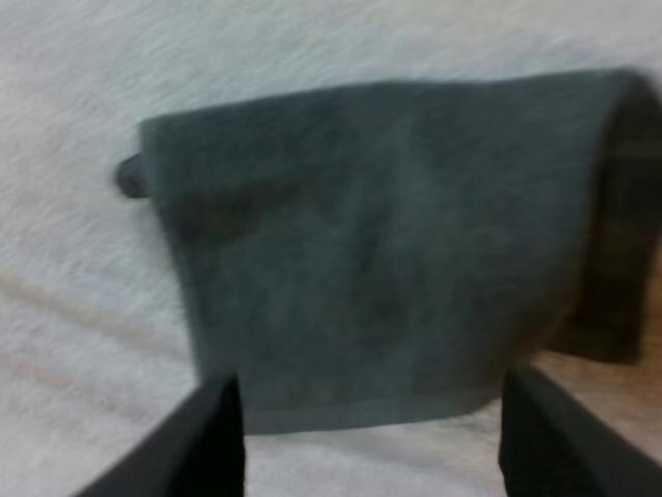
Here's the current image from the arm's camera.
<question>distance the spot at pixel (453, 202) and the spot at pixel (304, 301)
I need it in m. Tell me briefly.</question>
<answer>About 0.081 m, straight-line.</answer>
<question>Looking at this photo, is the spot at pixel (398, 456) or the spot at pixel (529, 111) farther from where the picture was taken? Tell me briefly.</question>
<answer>The spot at pixel (398, 456).</answer>
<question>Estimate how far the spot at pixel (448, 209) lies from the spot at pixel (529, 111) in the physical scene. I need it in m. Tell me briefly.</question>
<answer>That's roughly 0.061 m.</answer>
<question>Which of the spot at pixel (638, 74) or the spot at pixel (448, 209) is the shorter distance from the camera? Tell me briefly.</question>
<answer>The spot at pixel (448, 209) is the nearer one.</answer>
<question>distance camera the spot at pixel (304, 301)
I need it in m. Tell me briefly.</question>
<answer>Looks like 0.289 m.</answer>
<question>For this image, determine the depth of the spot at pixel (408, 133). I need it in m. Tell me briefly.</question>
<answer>Somewhere near 0.297 m.</answer>
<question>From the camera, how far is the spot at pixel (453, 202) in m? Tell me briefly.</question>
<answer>I'd say 0.268 m.</answer>
